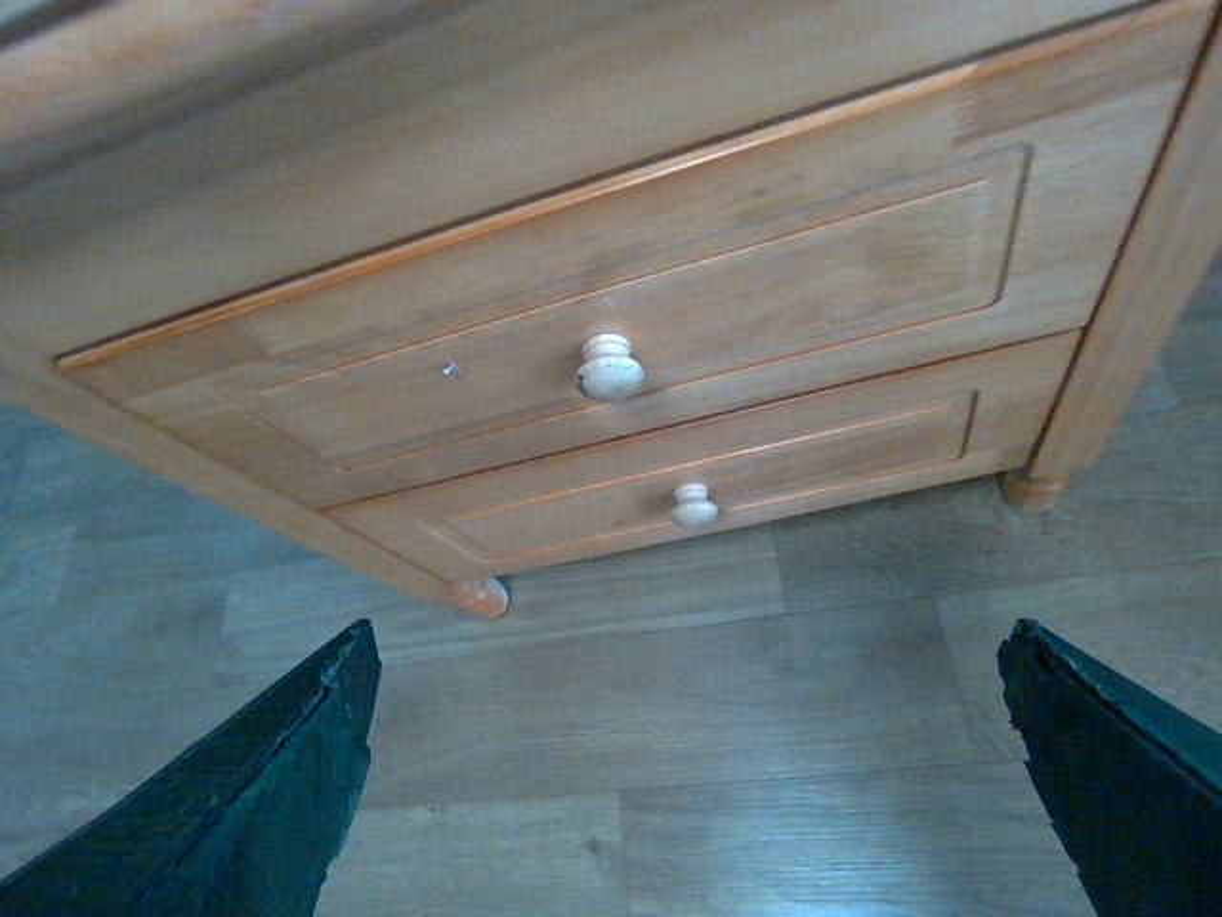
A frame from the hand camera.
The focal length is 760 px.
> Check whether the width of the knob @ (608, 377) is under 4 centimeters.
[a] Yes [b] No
a
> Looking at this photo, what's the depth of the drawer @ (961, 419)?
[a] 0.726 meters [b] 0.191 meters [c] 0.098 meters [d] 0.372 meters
d
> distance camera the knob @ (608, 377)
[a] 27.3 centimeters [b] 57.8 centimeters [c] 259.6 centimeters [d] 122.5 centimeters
a
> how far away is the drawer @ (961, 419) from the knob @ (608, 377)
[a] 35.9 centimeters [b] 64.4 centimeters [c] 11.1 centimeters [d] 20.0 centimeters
d
